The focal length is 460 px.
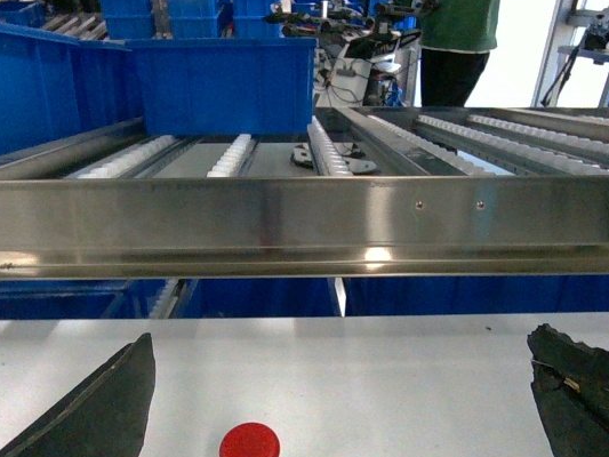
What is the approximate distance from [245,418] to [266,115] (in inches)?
24.32

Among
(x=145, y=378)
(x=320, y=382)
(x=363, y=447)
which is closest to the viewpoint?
(x=145, y=378)

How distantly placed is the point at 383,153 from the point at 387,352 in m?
0.309

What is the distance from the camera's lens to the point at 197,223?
0.407 m

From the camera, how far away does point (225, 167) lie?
0.565 metres

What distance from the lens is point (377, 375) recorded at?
1.392ft

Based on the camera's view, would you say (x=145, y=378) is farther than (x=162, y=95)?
No

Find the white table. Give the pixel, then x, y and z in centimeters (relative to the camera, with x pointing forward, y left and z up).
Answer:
(379, 405), at (39.4, -6.5, -15.3)

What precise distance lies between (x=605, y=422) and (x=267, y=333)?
16.39 inches

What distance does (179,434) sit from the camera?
36.4cm

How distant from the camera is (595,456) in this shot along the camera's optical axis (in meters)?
0.080

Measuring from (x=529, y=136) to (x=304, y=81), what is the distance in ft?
1.605

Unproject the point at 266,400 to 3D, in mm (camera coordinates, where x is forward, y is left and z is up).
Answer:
(397, 33, -151)

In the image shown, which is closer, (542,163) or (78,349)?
(78,349)

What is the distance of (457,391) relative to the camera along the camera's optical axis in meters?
0.409

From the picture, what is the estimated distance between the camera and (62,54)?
28.85 inches

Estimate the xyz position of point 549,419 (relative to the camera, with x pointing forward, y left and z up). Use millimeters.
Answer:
(92, -50, -39)

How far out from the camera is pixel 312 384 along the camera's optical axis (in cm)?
41.4
